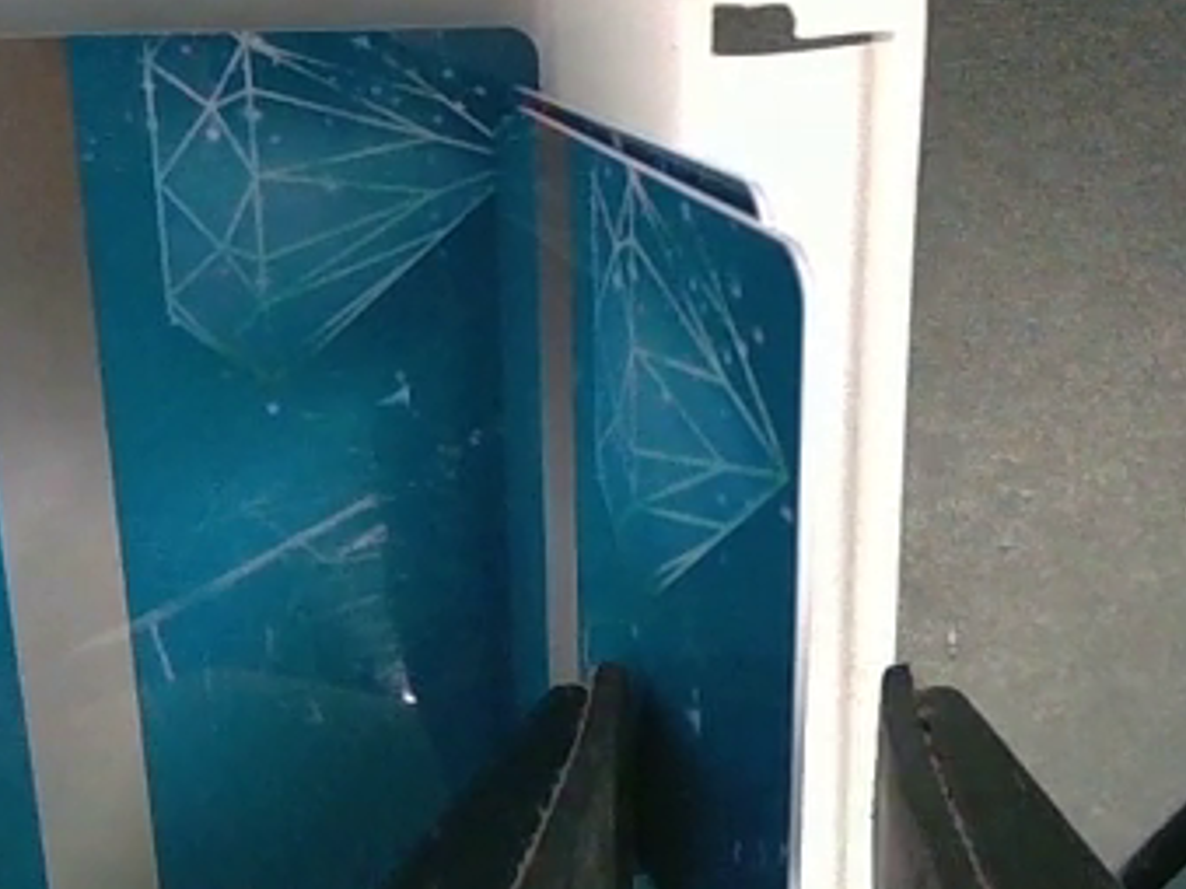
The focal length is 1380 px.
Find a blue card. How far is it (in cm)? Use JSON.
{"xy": [292, 190], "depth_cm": 11.4}
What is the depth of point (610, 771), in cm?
8.7
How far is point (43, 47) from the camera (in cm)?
10.6
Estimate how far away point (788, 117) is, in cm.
12.2
